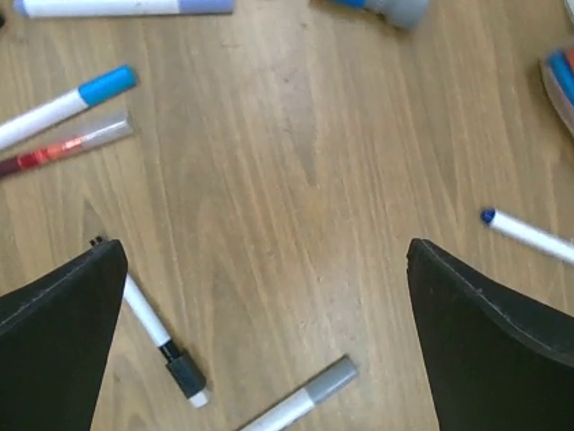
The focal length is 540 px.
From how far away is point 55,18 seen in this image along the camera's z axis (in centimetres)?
30.0

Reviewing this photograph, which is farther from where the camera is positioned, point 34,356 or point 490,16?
point 490,16

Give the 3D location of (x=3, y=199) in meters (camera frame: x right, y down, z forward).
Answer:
(-0.163, -0.010, 0.305)

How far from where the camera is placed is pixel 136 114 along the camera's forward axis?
306 mm

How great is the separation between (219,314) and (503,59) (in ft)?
0.743

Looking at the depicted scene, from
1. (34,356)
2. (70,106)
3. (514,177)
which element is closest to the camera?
(34,356)

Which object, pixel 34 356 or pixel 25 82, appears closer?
pixel 34 356

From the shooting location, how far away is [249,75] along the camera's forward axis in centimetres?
30.7

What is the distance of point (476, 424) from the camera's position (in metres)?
0.099

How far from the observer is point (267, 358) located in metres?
0.317

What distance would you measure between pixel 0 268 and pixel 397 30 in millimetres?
270

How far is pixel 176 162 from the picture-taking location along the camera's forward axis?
30.8 cm

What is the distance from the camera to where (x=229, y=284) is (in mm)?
313

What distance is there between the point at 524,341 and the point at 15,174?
299mm

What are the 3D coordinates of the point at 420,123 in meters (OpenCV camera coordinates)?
(0.079, -0.055, 0.313)

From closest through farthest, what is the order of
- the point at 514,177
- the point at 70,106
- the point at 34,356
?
the point at 34,356 < the point at 70,106 < the point at 514,177

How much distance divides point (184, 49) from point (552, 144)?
226 millimetres

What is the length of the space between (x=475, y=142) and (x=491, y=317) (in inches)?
9.65

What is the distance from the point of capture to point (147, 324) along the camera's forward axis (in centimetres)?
30.4

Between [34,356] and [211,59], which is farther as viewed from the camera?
[211,59]

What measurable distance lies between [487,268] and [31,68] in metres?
0.291

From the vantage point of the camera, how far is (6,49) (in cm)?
30.1

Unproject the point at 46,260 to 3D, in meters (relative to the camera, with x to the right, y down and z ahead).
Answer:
(-0.138, 0.026, 0.308)
